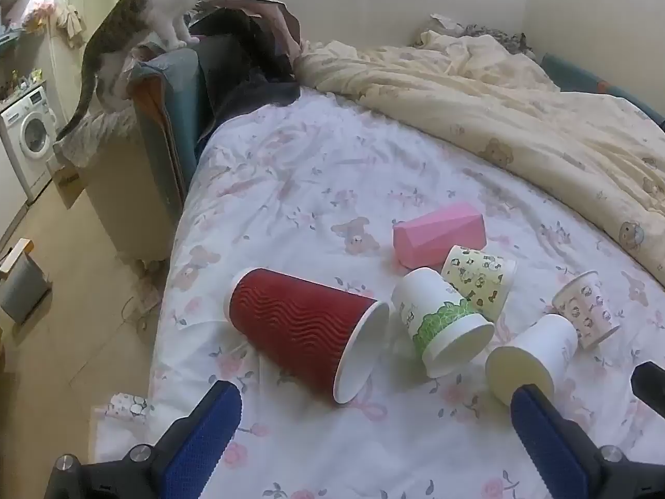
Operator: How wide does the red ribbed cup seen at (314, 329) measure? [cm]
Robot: 7.1
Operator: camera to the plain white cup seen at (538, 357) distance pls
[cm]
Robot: 22.5
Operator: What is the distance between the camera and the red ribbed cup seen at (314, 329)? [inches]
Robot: 8.5
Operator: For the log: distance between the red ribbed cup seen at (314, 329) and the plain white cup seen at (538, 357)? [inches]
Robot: 6.8
